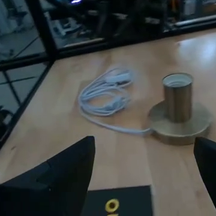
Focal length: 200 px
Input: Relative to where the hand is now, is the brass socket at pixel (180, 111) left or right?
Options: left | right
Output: right
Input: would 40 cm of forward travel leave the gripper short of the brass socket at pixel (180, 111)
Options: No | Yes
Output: No
